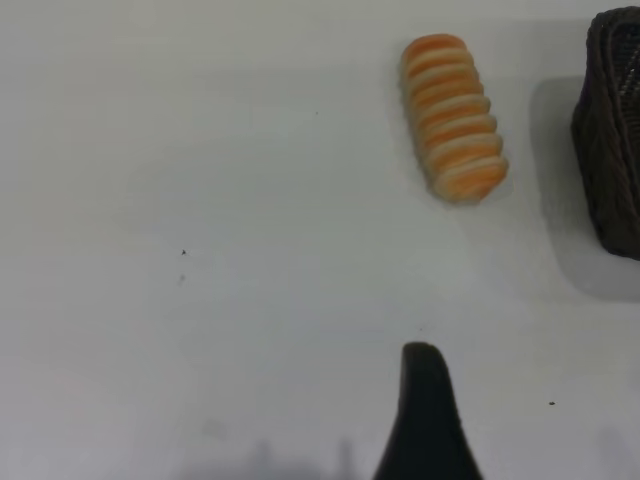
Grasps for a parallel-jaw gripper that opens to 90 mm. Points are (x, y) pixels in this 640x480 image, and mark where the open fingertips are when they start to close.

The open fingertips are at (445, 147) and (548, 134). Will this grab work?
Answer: No

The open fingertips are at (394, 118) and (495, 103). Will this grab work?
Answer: Yes

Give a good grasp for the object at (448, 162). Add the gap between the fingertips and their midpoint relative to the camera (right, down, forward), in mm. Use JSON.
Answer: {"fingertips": [[400, 134], [496, 112]], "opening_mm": 85, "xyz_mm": [101, -104, 512]}

